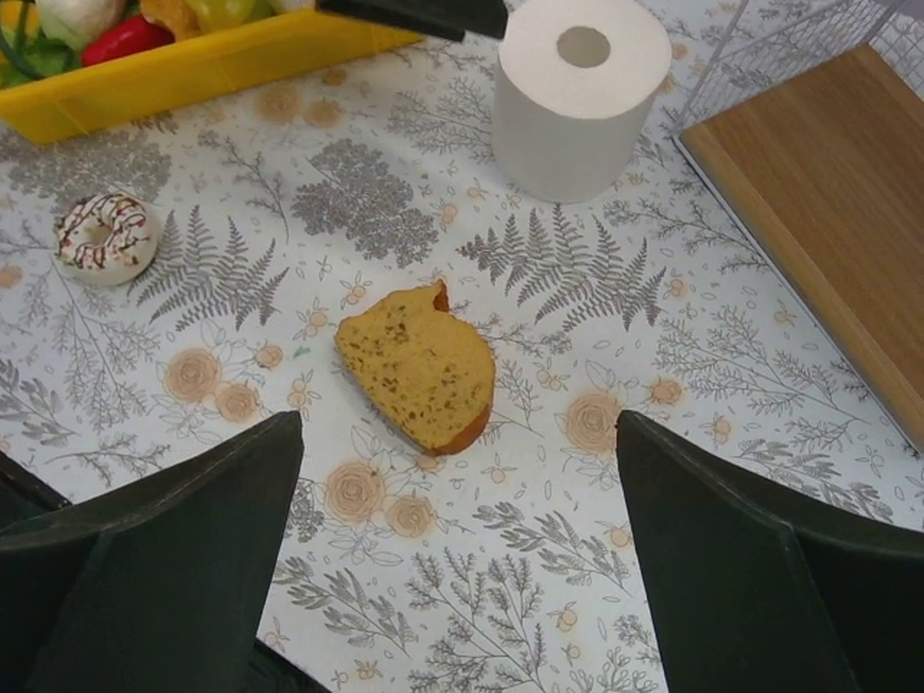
Operator: For someone standing across from the camera and looking straight back at it, is the plain white paper towel roll to the left or right of the sprinkled donut?
Robot: left
Operator: Which of the sprinkled donut or the plain white paper towel roll would come nearer the other if slid leftward in the camera's view?
Robot: the plain white paper towel roll
